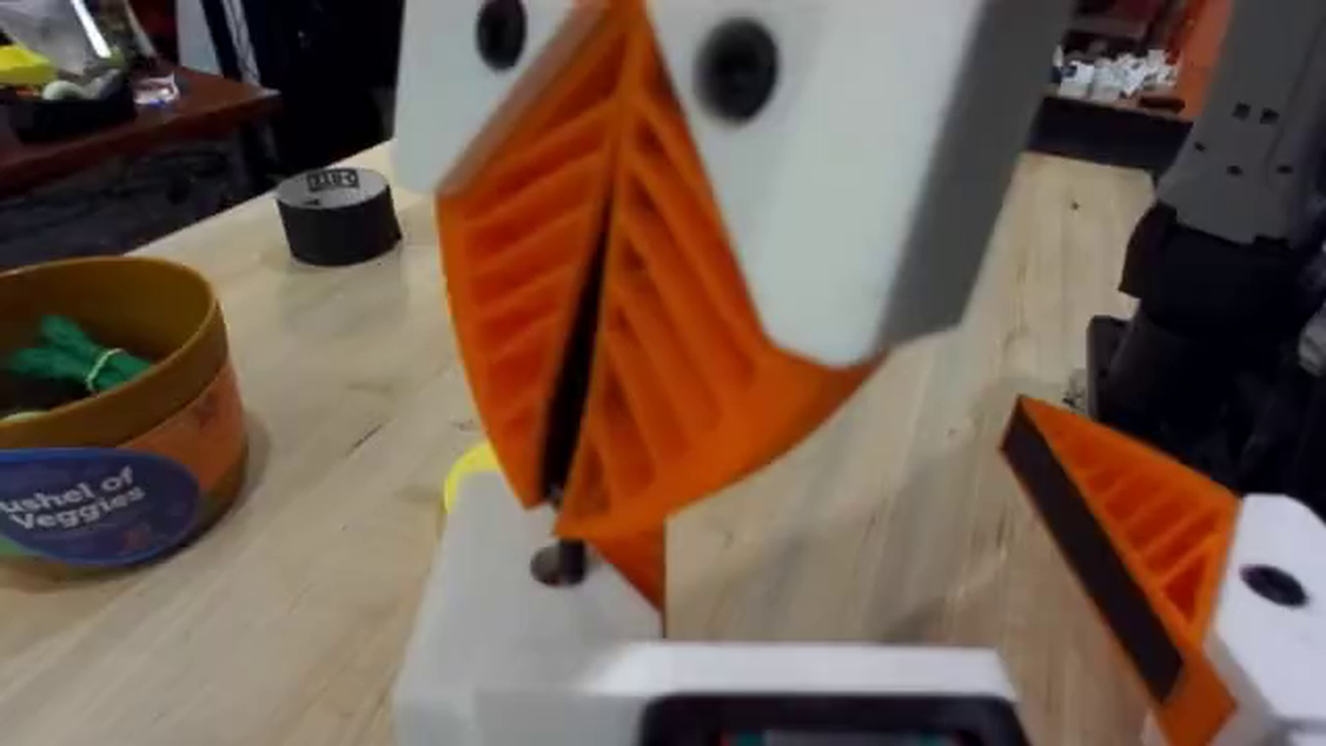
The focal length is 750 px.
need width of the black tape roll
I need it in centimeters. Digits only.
8.3
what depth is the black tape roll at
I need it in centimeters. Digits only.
57.1
